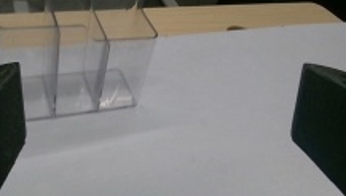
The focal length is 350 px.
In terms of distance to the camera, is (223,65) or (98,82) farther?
(223,65)

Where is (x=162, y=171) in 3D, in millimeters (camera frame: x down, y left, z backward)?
(63, 10, -302)

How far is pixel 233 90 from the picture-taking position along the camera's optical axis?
40.4 cm

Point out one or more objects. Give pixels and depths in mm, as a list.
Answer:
- organizer [72, 48]: 263 mm

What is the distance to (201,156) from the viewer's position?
0.324 meters

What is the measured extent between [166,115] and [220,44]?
16.2 cm

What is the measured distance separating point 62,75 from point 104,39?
0.048m

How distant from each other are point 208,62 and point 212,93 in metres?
0.053

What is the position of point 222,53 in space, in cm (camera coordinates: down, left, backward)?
(-5.8, -6.2, -45.0)

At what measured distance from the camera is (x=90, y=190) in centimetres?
27.1

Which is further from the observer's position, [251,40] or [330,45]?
[330,45]

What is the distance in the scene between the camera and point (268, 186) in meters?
0.321

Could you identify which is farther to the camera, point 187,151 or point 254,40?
point 254,40

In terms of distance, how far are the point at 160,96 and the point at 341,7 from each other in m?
1.064

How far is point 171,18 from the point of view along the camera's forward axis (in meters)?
0.522

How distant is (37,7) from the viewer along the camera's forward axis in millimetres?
279

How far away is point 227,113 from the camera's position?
1.223ft

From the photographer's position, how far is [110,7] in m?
0.309
